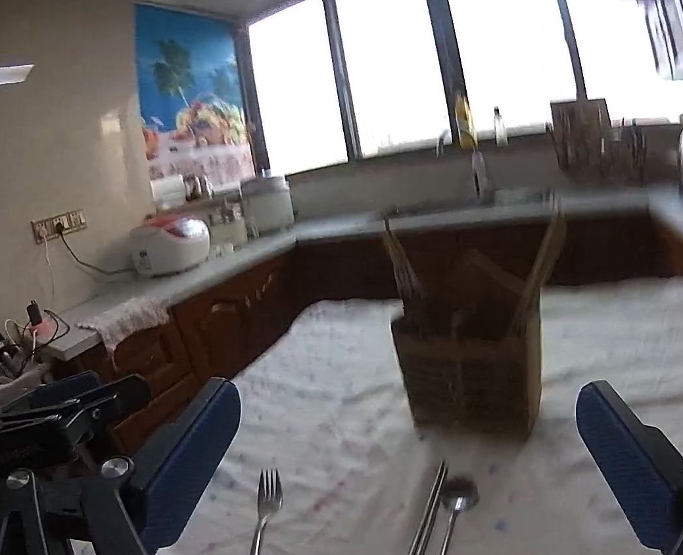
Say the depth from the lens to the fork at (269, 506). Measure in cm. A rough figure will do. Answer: 37 cm from the camera.
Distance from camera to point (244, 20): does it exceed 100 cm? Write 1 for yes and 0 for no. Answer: 1
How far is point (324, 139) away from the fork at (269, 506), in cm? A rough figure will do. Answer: Just about 230 cm.
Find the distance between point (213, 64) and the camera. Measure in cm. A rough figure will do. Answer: Depth: 222 cm.
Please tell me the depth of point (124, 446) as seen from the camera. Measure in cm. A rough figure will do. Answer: Its depth is about 98 cm.
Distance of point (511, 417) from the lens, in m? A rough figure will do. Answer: The depth is 0.38 m.
